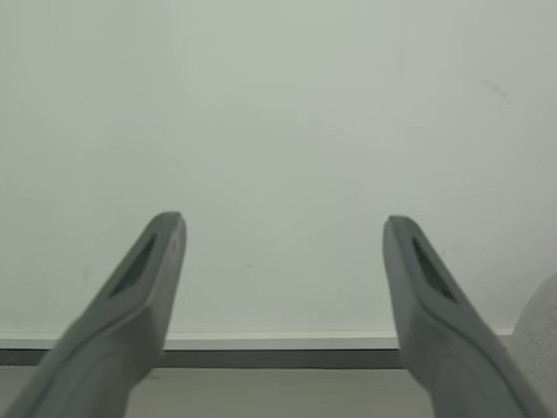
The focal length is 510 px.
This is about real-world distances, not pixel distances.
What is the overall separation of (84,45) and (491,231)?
23.42 inches

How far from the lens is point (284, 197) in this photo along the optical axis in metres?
0.712

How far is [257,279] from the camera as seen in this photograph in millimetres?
783

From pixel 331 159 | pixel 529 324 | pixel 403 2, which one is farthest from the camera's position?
pixel 331 159

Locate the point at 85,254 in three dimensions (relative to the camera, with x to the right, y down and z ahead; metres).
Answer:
(-0.310, 0.071, 0.820)

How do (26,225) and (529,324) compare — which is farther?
(26,225)

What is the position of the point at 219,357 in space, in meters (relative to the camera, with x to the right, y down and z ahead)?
(-0.099, 0.247, 0.857)

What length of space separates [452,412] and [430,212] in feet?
2.071

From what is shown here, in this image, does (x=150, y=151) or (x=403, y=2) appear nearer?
(x=403, y=2)

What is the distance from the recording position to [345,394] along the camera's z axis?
0.778m

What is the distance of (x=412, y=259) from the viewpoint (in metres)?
0.095

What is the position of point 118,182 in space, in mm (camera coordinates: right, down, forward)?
(-236, -40, 751)

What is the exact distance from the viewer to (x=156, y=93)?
67.8 cm

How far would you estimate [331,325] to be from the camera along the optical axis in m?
0.796

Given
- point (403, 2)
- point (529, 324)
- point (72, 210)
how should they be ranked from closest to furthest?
1. point (529, 324)
2. point (403, 2)
3. point (72, 210)

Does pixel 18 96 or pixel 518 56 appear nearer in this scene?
pixel 518 56

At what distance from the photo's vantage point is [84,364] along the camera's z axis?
73 millimetres

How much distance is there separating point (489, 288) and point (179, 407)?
0.508 metres

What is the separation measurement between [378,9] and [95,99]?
1.294 ft

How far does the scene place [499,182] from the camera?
64.4cm

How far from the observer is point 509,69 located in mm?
582

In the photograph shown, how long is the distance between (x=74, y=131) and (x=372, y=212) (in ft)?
1.430

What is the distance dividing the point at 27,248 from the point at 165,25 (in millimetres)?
449
